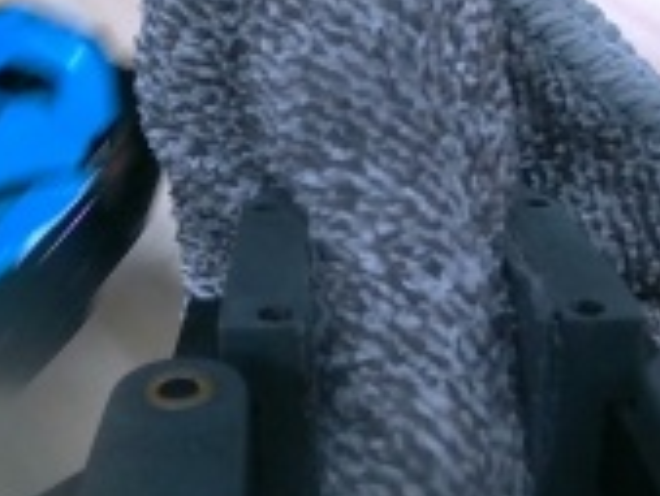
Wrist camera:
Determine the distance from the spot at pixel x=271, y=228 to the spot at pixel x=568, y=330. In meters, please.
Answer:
0.032 m.
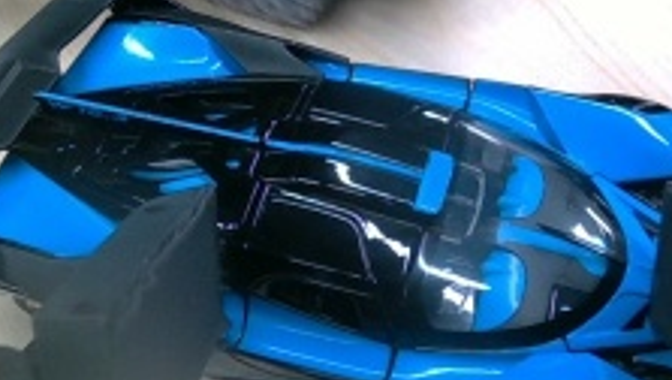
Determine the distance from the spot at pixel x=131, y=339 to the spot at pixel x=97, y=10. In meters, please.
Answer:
0.088 m.
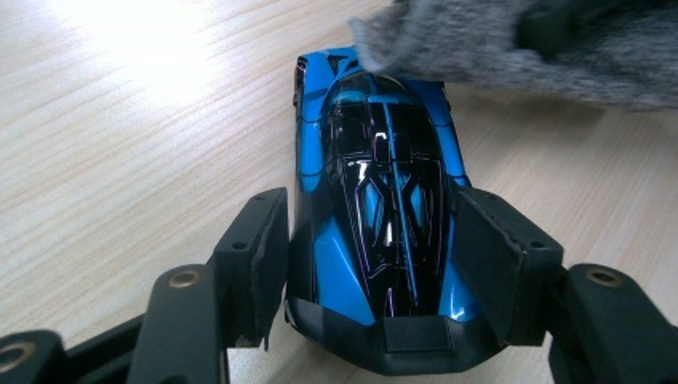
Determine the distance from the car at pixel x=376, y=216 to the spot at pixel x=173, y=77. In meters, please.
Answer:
0.134 m.
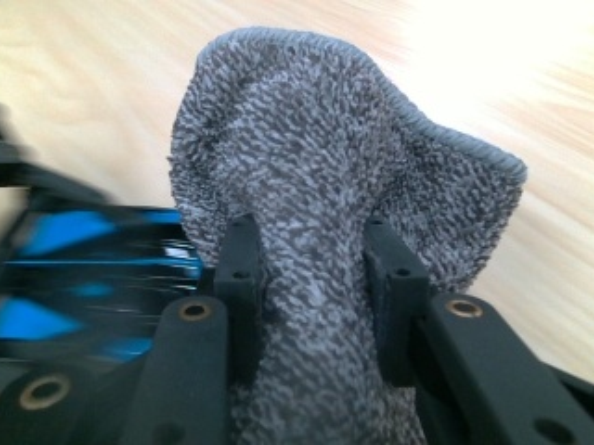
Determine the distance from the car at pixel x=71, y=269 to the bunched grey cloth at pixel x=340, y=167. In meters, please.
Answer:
0.107 m.
